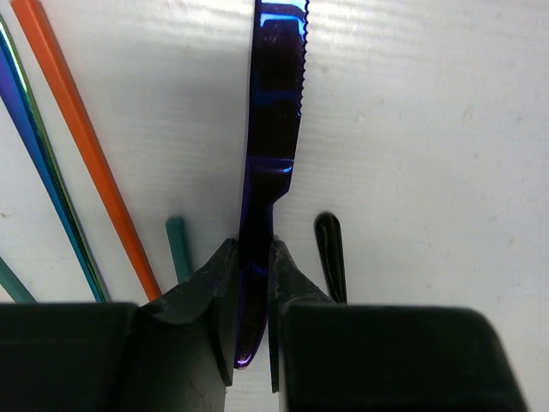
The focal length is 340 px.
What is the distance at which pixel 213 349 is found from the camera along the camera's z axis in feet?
0.238

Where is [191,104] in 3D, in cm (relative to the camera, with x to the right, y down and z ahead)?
(-2.8, -3.9, 12.5)

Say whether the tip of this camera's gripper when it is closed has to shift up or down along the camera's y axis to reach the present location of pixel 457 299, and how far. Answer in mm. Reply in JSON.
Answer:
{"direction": "down", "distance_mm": 31}

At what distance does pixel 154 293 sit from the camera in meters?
0.155

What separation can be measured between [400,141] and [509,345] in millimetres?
151

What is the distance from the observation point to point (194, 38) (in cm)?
11.6

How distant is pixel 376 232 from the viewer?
0.508 feet

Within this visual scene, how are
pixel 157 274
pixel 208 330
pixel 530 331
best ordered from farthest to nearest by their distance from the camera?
1. pixel 530 331
2. pixel 157 274
3. pixel 208 330

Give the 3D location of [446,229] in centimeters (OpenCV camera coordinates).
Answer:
(8.4, 1.0, 15.8)

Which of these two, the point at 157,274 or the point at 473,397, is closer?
the point at 473,397

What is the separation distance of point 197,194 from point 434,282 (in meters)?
0.126

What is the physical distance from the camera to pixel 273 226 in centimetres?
14.9

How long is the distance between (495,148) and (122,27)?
154mm

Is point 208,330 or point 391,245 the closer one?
point 208,330

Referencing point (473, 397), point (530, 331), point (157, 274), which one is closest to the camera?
point (473, 397)

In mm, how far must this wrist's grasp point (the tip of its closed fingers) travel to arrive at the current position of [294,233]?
18

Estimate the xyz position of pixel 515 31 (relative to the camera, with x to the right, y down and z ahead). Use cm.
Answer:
(9.2, -6.7, 12.5)

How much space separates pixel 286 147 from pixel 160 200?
0.056m

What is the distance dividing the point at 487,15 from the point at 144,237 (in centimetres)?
15.9

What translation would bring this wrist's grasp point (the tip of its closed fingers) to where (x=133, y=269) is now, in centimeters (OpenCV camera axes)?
(-5.5, 1.0, 0.1)

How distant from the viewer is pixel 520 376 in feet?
0.684

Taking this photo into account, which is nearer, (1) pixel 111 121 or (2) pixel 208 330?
(2) pixel 208 330

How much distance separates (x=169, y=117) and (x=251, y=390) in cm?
15.5

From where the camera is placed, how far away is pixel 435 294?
0.174 metres

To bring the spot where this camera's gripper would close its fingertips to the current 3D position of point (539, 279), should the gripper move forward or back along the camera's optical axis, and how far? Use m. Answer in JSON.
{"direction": "forward", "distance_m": 0.027}

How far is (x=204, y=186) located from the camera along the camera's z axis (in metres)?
0.138

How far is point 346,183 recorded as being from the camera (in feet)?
0.471
